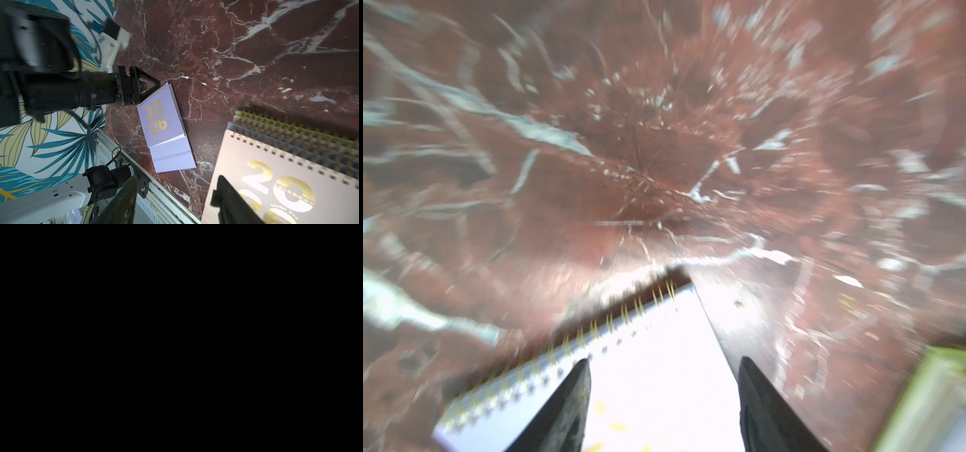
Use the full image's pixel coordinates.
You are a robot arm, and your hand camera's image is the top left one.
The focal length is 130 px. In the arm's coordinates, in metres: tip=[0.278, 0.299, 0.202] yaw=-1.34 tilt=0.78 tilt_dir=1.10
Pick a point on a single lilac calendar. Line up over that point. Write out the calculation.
Single lilac calendar: at (165, 126)
Going straight down, the gripper lands at: (225, 146)
Offset right in the image ≈ -0.179 m
Offset up in the image ≈ 0.012 m
Image right, in the arm's axes = (cos(yaw), sin(yaw)) = (cos(-1.34), sin(-1.34)) = (0.229, -0.973)
Image up, in the arm's axes = (-sin(yaw), cos(yaw)) = (0.973, 0.229)
Move = offset right * image right + offset up * image up = -0.179 * (0.229, -0.973) + 0.012 * (0.973, 0.229) = (-0.029, 0.177) m
New position = tip + move = (0.278, 0.299) + (-0.029, 0.177) = (0.249, 0.476) m
Distance to move = sqrt((-0.029)^2 + 0.177^2) = 0.179 m
Already lined up (within 0.02 m)? 0.179 >= 0.02, so no
